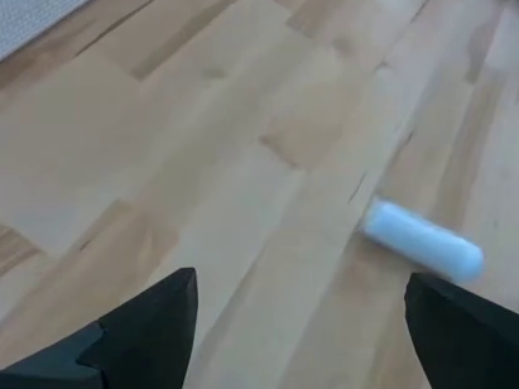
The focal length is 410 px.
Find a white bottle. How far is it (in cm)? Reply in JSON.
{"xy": [394, 227], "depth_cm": 25.9}
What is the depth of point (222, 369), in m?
0.212
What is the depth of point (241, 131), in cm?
28.2
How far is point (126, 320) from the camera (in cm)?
7.4
